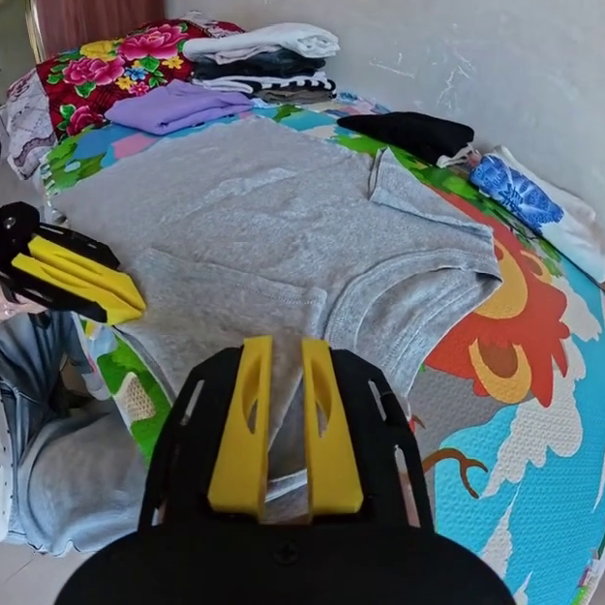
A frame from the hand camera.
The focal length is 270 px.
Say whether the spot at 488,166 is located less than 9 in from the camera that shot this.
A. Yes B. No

B

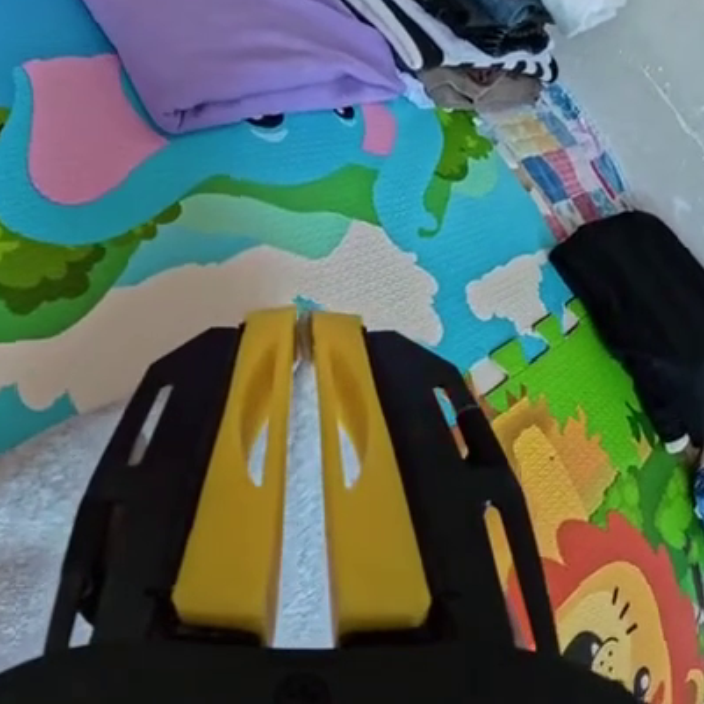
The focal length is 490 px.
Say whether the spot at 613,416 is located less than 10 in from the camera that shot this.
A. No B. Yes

A

